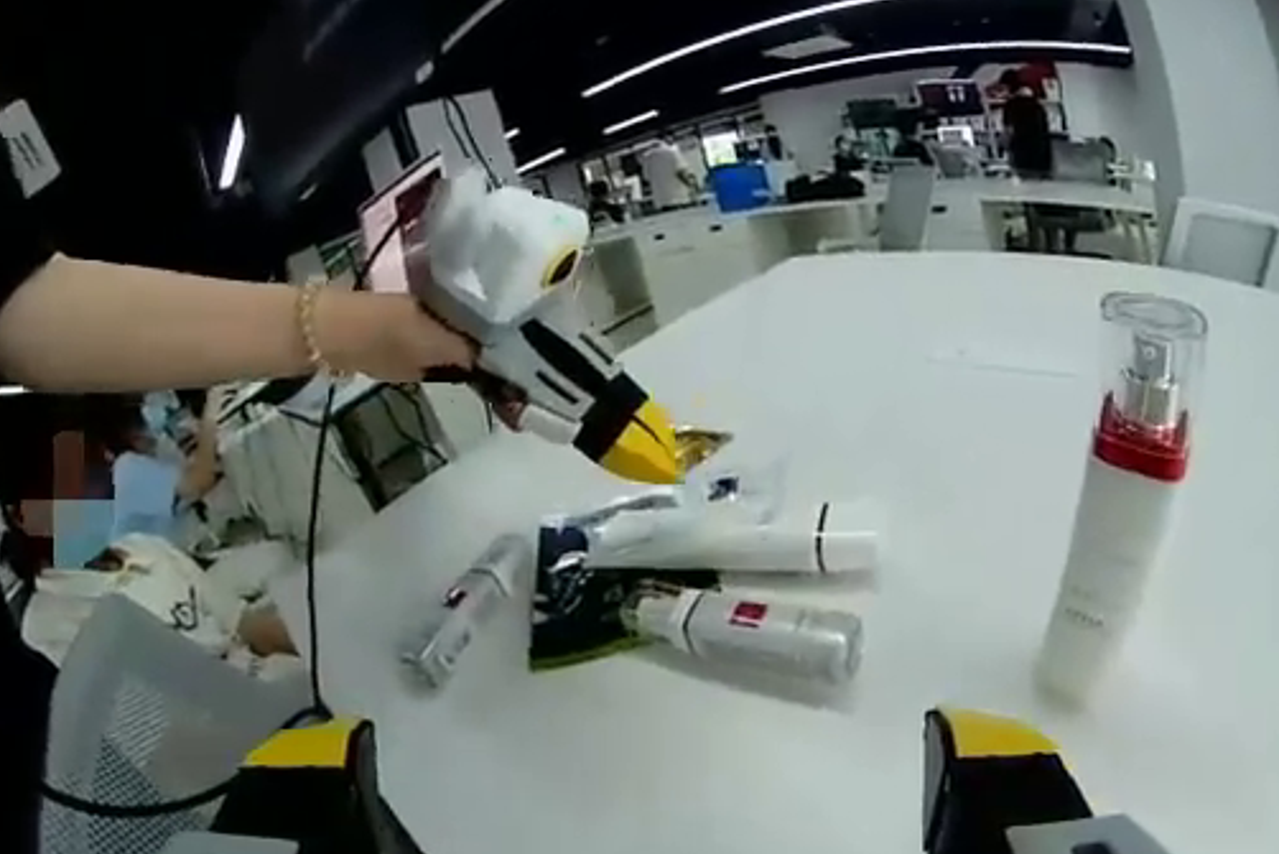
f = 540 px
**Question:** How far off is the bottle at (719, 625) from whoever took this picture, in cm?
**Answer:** About 25cm.

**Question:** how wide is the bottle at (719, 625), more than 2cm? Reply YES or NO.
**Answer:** YES.

